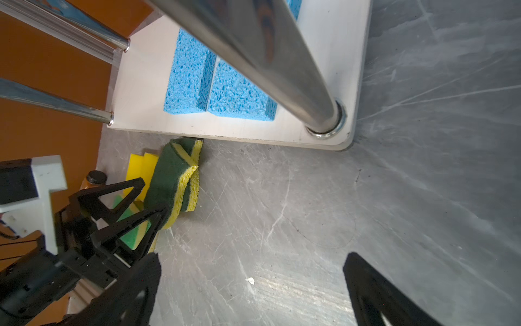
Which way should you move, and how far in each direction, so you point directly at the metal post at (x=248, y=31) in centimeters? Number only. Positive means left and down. [+0.1, -9.5]
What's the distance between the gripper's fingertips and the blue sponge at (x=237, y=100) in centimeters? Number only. 12.8
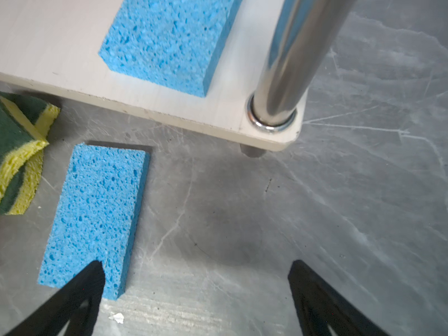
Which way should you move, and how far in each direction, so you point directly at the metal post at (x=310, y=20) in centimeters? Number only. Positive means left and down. [-3.2, -9.7]
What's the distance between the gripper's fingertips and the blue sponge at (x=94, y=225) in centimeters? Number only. 12.1
